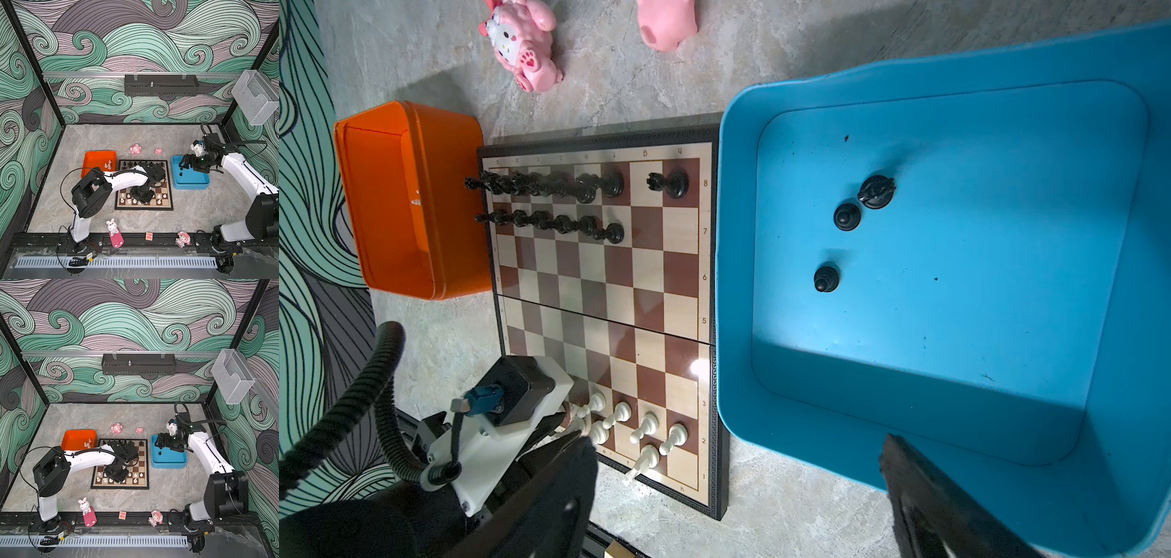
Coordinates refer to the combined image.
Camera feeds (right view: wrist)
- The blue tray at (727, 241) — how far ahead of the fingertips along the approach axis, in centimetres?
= 10.8
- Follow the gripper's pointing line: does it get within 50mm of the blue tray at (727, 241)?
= Yes.
